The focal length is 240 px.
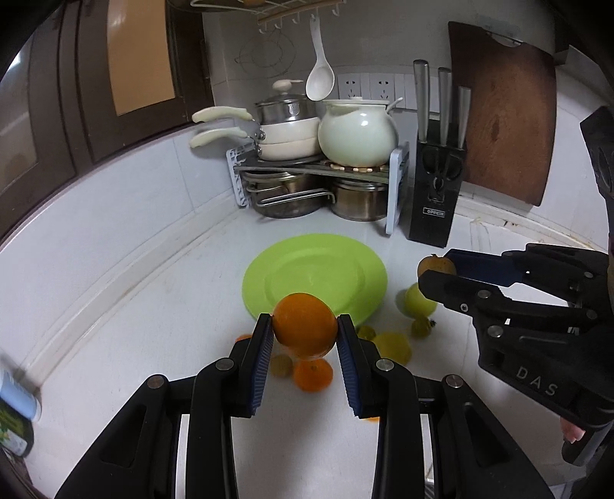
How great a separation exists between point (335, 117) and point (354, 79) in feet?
0.74

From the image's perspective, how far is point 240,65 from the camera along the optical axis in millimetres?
428

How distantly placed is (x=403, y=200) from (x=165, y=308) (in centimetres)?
54.5

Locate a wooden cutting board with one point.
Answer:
(503, 111)

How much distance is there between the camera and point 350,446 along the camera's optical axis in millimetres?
179

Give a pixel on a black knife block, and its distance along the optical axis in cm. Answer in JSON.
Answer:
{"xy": [436, 192], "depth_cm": 35.7}

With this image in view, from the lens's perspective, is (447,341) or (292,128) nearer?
(447,341)

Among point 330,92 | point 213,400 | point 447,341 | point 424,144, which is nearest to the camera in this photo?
point 213,400

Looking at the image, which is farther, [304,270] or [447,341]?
[304,270]

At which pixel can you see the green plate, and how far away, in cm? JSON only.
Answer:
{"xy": [345, 253], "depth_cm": 40.4}

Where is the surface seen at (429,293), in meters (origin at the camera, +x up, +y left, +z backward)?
(-0.020, -0.075, -0.126)

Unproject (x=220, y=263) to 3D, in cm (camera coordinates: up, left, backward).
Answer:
(-0.7, 16.3, -43.9)

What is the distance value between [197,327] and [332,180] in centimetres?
39.1

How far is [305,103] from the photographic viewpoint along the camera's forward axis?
433mm

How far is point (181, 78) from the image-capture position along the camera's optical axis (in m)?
0.40

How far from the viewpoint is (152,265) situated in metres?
0.44

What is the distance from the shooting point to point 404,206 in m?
0.54

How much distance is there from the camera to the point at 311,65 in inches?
16.58

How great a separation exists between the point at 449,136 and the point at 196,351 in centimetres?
48.8

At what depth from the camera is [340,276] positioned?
371 millimetres
